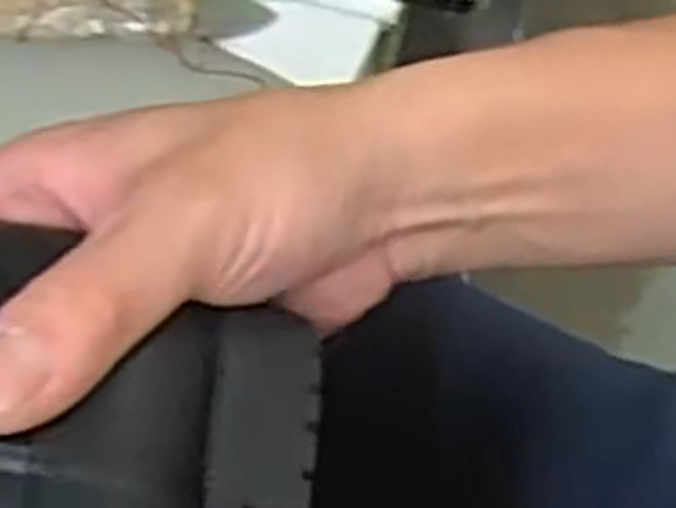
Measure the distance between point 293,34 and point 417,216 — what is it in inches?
5.86

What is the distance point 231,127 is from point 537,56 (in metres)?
0.091

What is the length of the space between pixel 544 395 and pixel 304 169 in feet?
1.165

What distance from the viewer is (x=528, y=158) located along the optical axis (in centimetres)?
34.5

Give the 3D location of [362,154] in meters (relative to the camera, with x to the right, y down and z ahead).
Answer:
(0.006, -0.024, 0.320)

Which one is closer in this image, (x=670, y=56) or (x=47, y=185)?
(x=47, y=185)

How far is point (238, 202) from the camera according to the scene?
296mm

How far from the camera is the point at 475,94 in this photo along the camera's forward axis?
1.120 ft

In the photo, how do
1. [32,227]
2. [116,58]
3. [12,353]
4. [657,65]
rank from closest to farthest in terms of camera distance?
1. [12,353]
2. [32,227]
3. [657,65]
4. [116,58]

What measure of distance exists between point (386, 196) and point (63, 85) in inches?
6.48

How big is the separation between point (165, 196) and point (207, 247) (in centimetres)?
1.6

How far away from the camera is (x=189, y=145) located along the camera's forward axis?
0.310 m

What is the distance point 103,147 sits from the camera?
323 mm

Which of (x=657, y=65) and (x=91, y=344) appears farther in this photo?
(x=657, y=65)

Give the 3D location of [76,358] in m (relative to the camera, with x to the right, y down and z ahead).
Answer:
(-0.054, 0.021, 0.265)

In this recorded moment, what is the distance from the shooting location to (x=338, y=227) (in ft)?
1.034

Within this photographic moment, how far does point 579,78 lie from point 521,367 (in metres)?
0.302

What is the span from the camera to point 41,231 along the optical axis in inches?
12.51

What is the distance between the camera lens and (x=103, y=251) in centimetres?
28.0

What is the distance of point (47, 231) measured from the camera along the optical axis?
1.044ft

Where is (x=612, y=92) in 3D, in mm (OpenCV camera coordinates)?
(72, -43, 348)

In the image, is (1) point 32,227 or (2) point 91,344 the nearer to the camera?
(2) point 91,344

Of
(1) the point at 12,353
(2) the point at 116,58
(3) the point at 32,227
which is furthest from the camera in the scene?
(2) the point at 116,58
